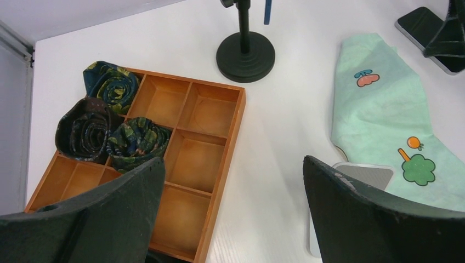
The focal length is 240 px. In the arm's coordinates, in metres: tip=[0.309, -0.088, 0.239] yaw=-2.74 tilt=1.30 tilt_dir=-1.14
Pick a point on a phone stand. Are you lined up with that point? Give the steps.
Phone stand: pixel (246, 49)
Spot straight below the gripper: (249, 205)
Error right in the image ≈ 0.004 m
Error up in the image ≈ 0.268 m
Image right, in the arm's axes = (cos(yaw), sin(yaw)) = (cos(-2.74), sin(-2.74)) = (-0.920, -0.391)
Image up, in the arm's axes = (-sin(yaw), cos(yaw)) = (0.391, -0.920)
Move = error right · image right + error up · image up = 0.004 · (-0.920, -0.391) + 0.268 · (0.391, -0.920) = (0.101, -0.248) m
Goal = tip + move = (0.309, -0.088) + (0.101, -0.248) = (0.410, -0.336) m
Distance to move = √(0.101² + (-0.248)²) = 0.268 m
Lined up (within 0.02 m)? 0.268 ≥ 0.02, so no
